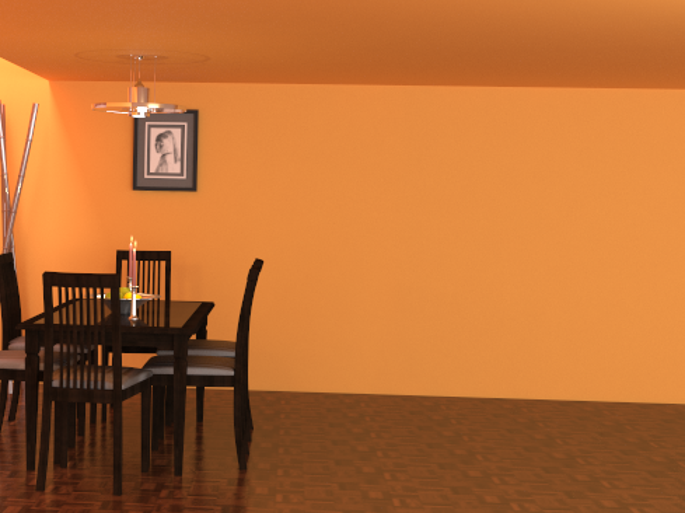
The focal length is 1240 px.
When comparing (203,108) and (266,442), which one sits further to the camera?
(203,108)

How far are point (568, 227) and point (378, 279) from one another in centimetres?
107

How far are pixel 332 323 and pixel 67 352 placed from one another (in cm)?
270

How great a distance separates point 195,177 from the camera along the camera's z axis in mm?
6875

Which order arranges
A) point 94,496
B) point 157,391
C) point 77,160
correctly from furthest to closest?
point 77,160 > point 157,391 > point 94,496

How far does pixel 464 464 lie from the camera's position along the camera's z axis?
5227 mm

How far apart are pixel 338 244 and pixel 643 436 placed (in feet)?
6.31

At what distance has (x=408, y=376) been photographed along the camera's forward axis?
23.0 feet

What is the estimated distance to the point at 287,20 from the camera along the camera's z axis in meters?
4.41

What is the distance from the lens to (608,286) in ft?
23.0

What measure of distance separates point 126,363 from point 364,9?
3389mm

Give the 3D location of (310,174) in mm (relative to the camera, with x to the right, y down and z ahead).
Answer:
(-182, -456, 6924)

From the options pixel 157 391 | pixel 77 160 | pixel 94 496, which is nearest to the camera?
pixel 94 496

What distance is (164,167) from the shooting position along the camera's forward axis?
271 inches

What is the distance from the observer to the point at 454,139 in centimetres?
695

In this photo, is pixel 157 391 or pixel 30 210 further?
pixel 30 210

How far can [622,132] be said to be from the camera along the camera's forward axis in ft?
22.9

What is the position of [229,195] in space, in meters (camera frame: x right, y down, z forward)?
(-0.63, -0.34, 6.91)

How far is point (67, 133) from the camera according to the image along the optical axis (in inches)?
270

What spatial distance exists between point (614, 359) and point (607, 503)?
8.09 ft

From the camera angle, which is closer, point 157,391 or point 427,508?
point 427,508

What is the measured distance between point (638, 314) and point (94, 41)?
11.5 feet

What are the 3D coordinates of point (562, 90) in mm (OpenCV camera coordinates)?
(1190, -908, 6962)
